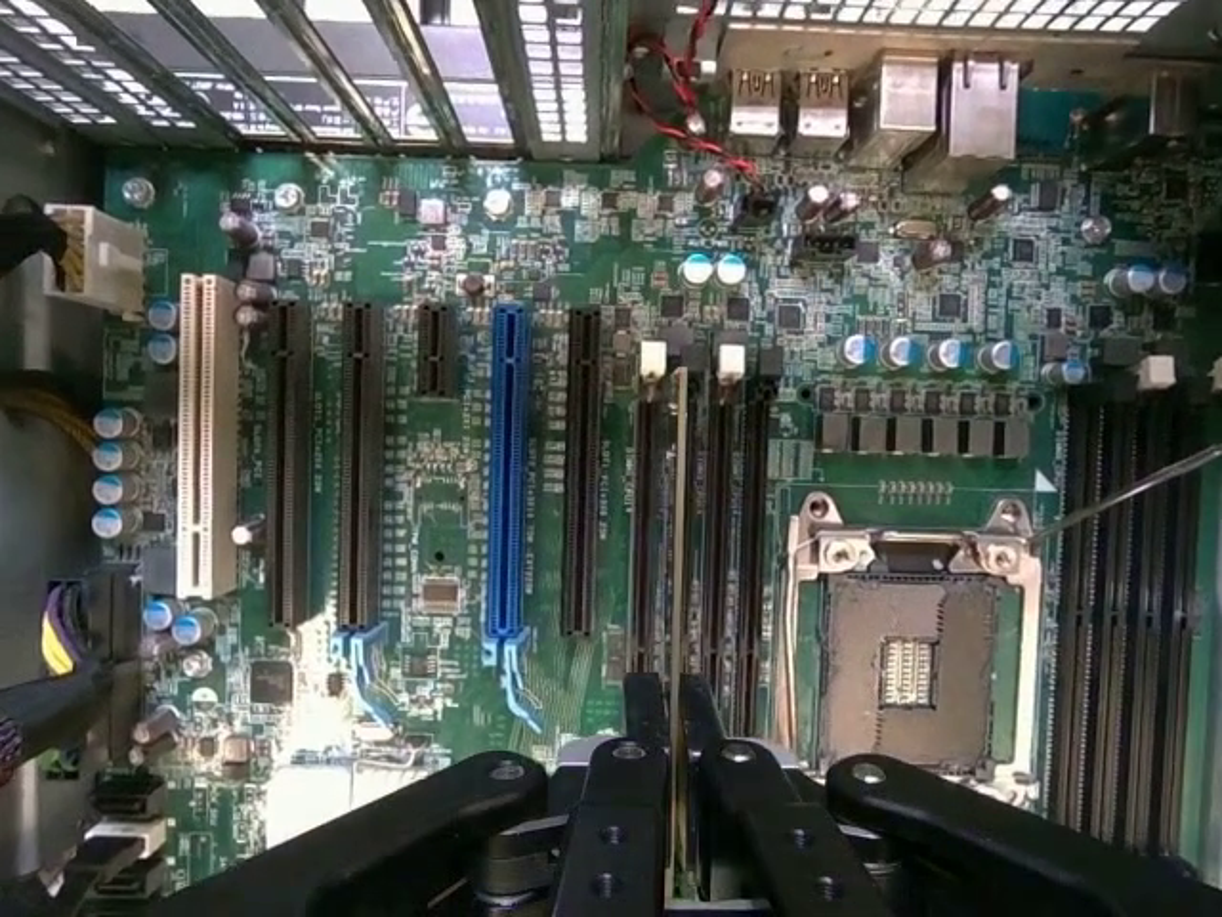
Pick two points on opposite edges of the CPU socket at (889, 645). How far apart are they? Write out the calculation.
Physical size ≈ 7.7 cm
Edges: (779, 641), (1038, 651)
Size in pixels = √((1038 − 779)² + (651 − 641)²) = 259 px
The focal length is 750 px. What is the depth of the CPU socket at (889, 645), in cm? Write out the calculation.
Distance from the camera = focal length × physical size / size in pixels = 750 × 7.7 / 259 = 22.3 cm
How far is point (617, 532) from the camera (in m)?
0.214
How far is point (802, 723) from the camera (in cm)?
21.5
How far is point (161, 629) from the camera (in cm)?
20.7
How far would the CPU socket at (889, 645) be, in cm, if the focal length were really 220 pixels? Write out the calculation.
Distance from the camera = focal length × physical size / size in pixels = 220 × 7.7 / 259 = 6.5 cm
